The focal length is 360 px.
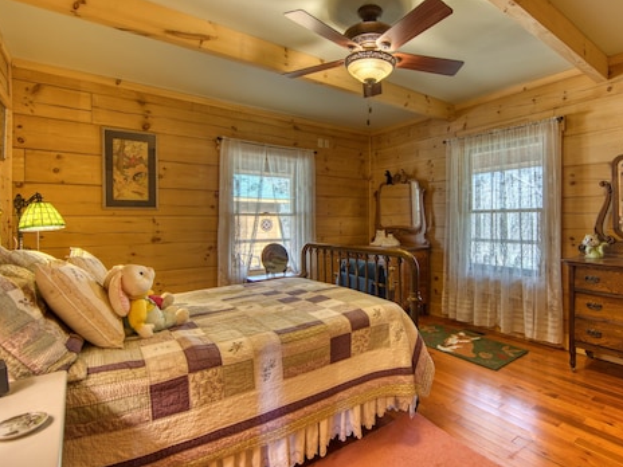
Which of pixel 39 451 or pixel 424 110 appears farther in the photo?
pixel 424 110

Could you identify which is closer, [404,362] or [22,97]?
[404,362]

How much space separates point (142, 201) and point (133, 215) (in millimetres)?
144

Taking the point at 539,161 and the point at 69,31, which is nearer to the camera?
the point at 69,31

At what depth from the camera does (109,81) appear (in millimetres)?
3275

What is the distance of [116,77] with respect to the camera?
3.25 meters

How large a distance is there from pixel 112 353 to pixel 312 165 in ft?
10.5

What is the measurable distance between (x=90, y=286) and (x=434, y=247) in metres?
3.43

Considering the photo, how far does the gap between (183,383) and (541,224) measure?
3.03 meters

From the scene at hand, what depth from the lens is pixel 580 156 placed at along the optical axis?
2795mm

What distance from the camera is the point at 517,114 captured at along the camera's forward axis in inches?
126

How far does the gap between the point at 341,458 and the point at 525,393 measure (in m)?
1.36

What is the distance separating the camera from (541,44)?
7.73ft

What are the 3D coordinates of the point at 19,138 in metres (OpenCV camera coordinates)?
(-2.22, -0.74, 3.02)

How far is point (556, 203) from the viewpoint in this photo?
9.43 ft

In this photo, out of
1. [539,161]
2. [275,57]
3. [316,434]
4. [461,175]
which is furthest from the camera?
[461,175]

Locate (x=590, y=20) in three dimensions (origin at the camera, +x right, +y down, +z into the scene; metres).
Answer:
(1.74, -1.33, 2.03)

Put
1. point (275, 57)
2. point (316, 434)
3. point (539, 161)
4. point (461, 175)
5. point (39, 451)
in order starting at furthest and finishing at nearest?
point (461, 175), point (539, 161), point (275, 57), point (316, 434), point (39, 451)

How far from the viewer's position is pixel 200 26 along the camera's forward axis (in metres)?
2.18

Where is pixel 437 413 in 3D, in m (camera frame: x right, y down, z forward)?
(0.77, 1.09, 2.16)

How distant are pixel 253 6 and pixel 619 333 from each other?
313cm

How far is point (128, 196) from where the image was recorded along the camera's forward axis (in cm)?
342

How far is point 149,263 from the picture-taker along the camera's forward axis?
3.53 meters
